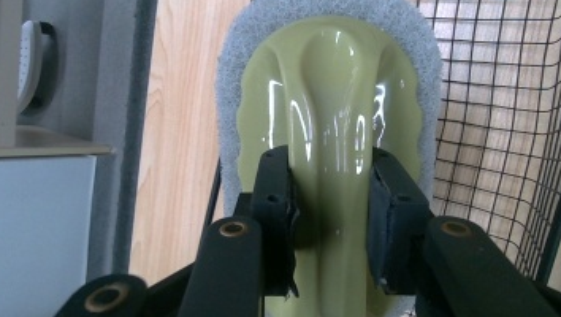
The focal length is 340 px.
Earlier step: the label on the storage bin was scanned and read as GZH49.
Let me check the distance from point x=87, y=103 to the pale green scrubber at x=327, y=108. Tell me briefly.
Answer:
Roughly 153.0 cm.
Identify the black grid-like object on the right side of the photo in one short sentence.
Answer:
It appears to be a wire mesh basket.
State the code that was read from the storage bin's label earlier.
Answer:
GZH49
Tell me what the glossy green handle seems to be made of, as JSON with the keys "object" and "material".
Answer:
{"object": "green handle", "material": "plastic"}
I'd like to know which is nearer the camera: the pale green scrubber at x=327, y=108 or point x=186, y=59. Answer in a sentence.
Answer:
The pale green scrubber at x=327, y=108 is nearer the lens.
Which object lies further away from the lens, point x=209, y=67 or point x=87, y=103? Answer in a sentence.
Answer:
Point x=87, y=103 is more distant.
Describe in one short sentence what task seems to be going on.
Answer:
The gripper is holding a scrubber by its handle, seemingly to pick it up or put it down.
